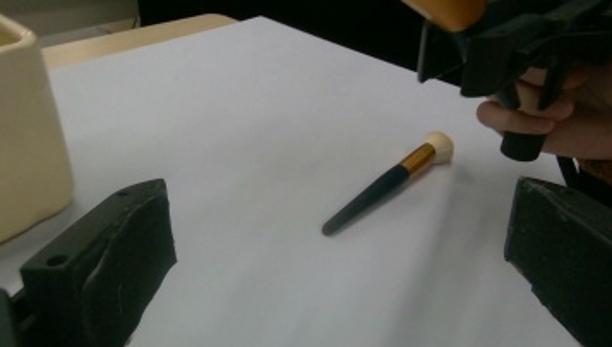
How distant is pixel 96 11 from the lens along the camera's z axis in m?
1.488

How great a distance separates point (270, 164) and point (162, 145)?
0.297ft

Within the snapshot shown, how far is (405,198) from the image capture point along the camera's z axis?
0.307m

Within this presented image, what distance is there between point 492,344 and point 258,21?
55.0cm

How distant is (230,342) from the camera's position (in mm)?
189

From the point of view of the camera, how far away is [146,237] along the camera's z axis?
0.263ft

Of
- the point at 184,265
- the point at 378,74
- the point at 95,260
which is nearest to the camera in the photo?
the point at 95,260

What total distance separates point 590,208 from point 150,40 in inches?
21.09

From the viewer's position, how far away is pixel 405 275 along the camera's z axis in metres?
0.244

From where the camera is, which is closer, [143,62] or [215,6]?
[143,62]

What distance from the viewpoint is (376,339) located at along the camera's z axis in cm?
20.5

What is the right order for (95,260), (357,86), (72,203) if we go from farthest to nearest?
(357,86)
(72,203)
(95,260)

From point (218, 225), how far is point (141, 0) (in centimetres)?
129.2

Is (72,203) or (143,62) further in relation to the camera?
(143,62)

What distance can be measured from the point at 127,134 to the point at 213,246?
5.54 inches

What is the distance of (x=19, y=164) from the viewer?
0.190m

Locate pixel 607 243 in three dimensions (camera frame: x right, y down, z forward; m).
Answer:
(0.052, 0.012, 0.065)

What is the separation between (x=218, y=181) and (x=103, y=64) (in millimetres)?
226

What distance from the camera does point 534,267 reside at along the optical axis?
82 millimetres

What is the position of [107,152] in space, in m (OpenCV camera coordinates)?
(-0.155, -0.017, 0.286)

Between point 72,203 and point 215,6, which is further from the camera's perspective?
point 215,6

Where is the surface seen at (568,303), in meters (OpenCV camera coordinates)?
(0.051, 0.025, 0.073)

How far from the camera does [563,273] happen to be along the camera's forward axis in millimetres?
74
